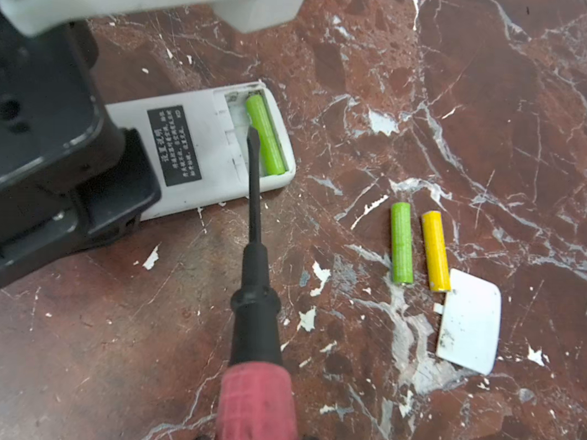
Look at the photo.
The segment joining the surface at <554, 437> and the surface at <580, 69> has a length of 25.5 cm.
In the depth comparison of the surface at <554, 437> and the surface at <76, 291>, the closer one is the surface at <76, 291>.
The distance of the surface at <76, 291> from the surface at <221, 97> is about 11.2 cm.
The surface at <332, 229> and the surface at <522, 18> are 23.8 cm apart.
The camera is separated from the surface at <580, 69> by 32.3 cm.
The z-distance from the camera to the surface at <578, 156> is 29.5 cm.
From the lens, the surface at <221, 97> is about 19.2 cm away.
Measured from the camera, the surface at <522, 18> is 31.7 cm away.
